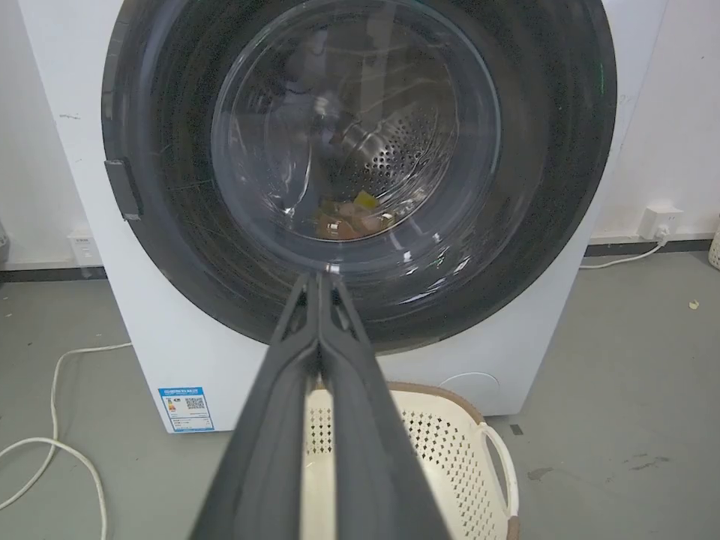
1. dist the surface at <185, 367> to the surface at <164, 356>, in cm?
Around 3.5 cm.
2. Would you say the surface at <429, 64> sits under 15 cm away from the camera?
no
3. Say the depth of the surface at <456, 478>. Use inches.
Close to 22.1 in.
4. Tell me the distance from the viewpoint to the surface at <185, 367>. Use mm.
The depth is 524 mm.
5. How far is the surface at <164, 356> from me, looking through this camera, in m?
Depth: 0.508 m.
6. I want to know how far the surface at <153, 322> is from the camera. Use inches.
About 18.7 in.
